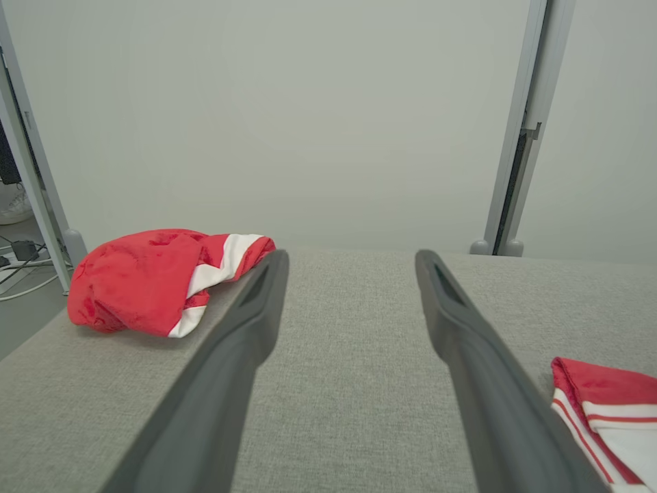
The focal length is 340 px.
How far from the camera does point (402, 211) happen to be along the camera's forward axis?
28.64 inches

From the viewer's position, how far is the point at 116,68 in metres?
0.67

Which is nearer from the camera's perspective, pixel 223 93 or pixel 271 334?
pixel 271 334

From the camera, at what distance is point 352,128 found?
2.193 ft

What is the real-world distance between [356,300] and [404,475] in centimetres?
17.4

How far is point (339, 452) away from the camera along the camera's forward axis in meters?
0.20

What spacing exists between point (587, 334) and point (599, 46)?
1.961 feet

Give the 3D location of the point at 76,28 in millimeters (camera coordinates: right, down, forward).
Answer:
(-463, -402, 645)

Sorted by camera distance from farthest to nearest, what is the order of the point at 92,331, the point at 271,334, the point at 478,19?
the point at 478,19
the point at 92,331
the point at 271,334

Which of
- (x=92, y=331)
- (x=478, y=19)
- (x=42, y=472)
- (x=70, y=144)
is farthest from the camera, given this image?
(x=70, y=144)

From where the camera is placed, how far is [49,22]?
0.65 metres

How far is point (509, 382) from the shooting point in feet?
0.19

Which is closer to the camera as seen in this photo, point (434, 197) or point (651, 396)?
point (651, 396)

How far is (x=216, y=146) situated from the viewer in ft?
2.34

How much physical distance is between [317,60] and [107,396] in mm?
609

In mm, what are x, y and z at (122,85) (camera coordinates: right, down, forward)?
(-397, -313, 681)

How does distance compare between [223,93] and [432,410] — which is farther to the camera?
[223,93]

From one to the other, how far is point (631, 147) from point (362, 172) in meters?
0.56

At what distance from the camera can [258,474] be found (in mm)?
188

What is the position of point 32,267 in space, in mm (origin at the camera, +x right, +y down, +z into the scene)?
(-991, 71, 1172)

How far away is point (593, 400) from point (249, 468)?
0.23 meters

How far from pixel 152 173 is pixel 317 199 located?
35.9cm

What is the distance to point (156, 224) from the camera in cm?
80.4
